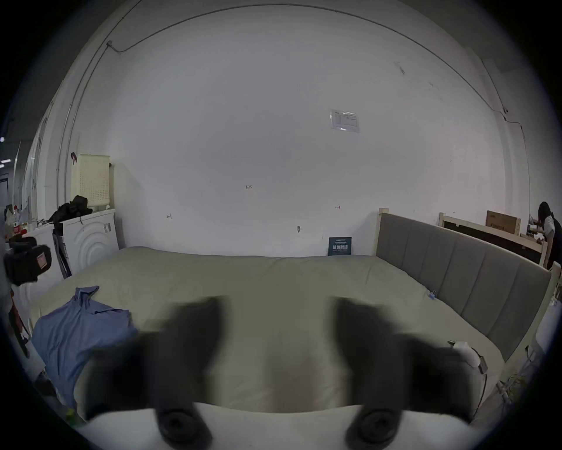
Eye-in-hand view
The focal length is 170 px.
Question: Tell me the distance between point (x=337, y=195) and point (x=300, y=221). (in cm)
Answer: 31.7 centimeters

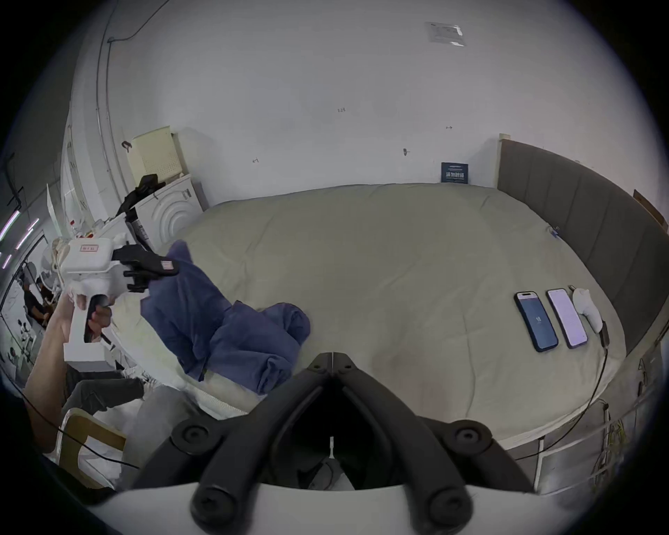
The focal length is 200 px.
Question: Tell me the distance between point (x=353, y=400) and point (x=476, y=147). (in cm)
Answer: 136.6 centimeters

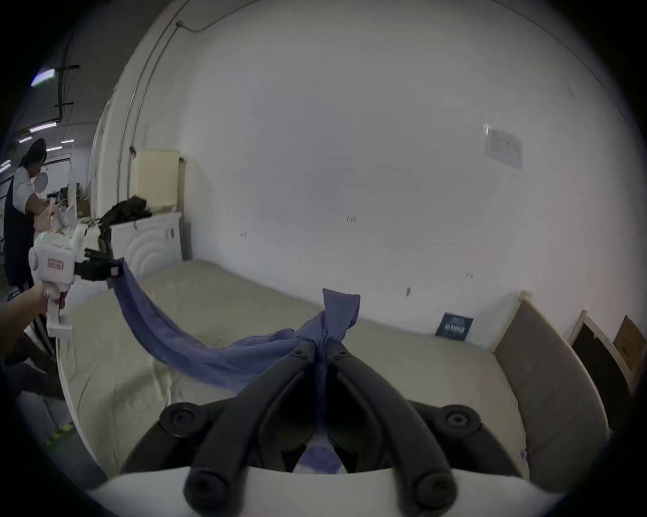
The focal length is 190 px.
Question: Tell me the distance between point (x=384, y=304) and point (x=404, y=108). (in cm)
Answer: 93.4 centimeters

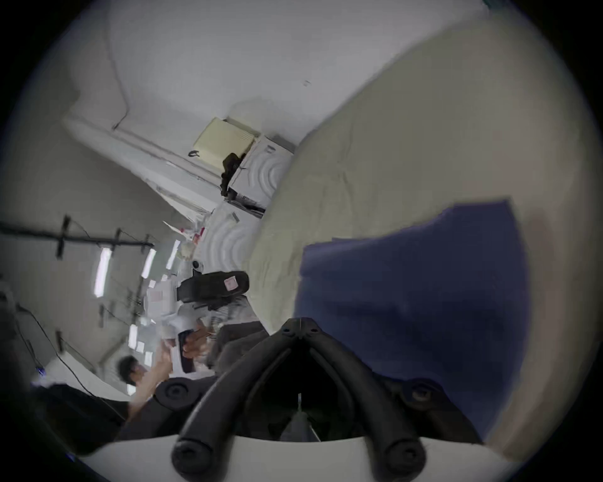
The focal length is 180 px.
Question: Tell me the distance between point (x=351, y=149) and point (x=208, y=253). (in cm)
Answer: 109.5 centimeters

